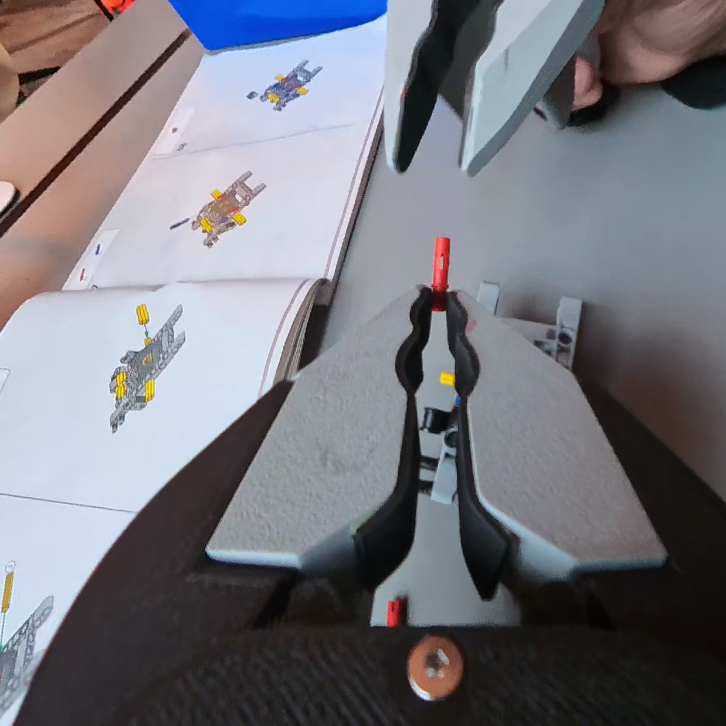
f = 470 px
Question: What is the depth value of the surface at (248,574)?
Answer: Approximately 68 millimeters.

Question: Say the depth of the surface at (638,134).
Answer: Approximately 215 millimeters.

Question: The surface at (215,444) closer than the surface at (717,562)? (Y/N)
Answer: N.

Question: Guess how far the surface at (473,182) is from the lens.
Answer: Approximately 244 millimeters.

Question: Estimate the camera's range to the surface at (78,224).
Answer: Approximately 376 millimeters.

